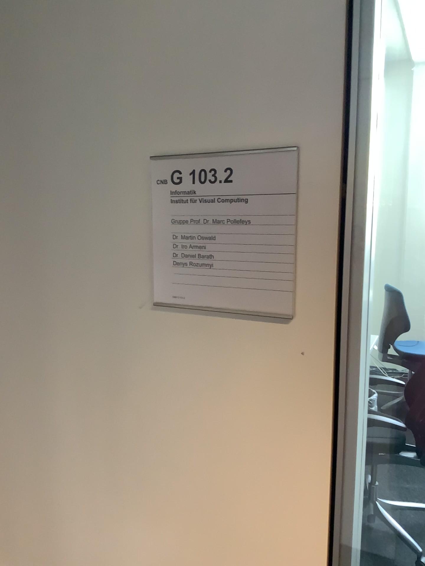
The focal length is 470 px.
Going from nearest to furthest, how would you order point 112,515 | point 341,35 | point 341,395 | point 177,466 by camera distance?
point 341,35 < point 341,395 < point 177,466 < point 112,515

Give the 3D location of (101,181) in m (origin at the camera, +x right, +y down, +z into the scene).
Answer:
(-0.17, -0.14, 0.71)

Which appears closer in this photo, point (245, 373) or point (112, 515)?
point (245, 373)

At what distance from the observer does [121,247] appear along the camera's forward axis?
715 mm

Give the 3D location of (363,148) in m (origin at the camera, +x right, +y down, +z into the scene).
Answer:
(0.18, -0.16, 0.57)

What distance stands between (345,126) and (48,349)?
59 cm

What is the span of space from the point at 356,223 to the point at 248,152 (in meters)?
0.17

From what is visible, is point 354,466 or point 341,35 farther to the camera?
point 354,466

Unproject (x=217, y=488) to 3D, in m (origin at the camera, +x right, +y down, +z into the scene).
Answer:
(0.01, 0.31, 0.69)

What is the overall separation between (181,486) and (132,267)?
34 centimetres

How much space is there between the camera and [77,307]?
0.77 metres

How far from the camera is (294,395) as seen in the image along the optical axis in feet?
2.05

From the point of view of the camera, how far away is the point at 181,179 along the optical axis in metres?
0.65

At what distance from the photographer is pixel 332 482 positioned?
2.03 ft

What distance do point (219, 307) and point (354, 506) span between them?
0.32 metres

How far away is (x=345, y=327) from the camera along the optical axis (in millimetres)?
589

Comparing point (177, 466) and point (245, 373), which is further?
point (177, 466)

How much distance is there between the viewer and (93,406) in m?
0.78

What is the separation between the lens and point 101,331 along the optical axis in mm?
753

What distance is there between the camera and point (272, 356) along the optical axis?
633 mm

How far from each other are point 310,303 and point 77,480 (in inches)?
20.7

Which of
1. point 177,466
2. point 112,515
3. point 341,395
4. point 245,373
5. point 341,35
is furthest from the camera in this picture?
point 112,515

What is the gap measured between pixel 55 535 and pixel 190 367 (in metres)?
0.46
